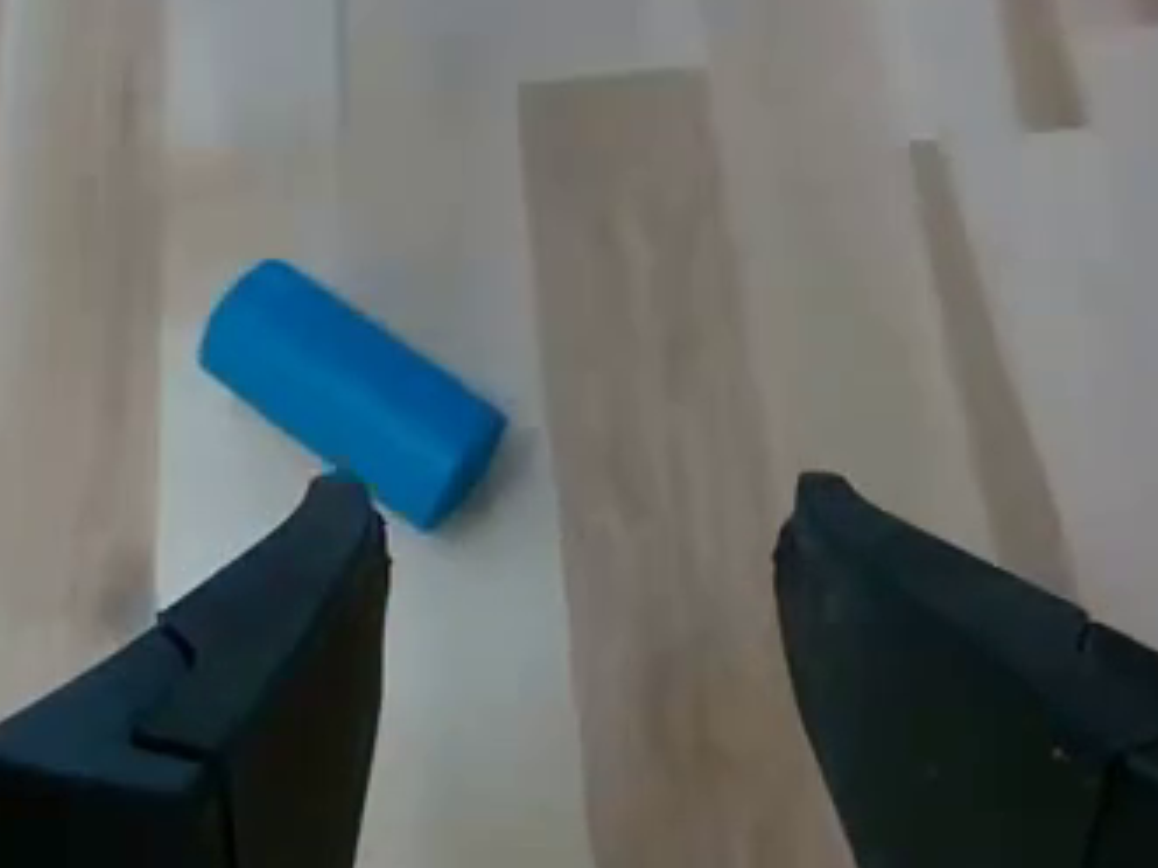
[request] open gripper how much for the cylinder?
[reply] ~0.029 metres.
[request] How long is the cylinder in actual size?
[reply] ~0.065 metres.
